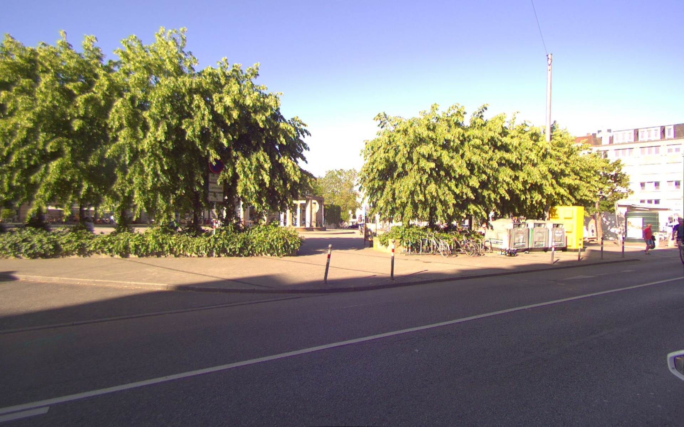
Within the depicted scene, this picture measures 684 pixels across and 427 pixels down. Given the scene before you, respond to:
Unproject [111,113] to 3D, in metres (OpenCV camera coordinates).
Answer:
(-7.46, -3.17, 11.24)

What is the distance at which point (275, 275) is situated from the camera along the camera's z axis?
31.0 feet

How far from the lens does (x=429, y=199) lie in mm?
15765

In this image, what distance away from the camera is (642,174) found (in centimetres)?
6519

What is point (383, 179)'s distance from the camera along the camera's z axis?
16933mm

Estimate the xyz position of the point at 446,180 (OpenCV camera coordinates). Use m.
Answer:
(4.69, -1.56, 16.18)

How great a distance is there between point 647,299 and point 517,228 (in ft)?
35.2

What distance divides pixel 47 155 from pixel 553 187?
76.0 feet

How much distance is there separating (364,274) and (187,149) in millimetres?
7721

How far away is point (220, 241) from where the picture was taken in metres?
13.4

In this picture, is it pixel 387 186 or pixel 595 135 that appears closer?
pixel 387 186

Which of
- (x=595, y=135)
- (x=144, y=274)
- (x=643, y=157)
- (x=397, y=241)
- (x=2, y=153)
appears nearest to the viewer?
(x=144, y=274)

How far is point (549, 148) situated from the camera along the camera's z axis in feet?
61.4

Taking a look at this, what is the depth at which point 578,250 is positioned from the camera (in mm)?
18298

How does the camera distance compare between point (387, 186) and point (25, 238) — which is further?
point (387, 186)

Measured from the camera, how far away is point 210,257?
1285 cm

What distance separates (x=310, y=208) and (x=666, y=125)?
68.6 m

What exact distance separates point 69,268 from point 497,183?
17615mm

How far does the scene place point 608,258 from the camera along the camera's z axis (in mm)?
15467

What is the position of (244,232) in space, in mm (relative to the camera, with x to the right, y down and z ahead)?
(-4066, 662, 14249)

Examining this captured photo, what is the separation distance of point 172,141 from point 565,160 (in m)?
20.8

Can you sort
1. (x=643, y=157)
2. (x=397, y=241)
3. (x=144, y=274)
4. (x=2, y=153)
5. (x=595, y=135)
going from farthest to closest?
(x=595, y=135) > (x=643, y=157) > (x=397, y=241) > (x=2, y=153) > (x=144, y=274)

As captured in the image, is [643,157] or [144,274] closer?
[144,274]
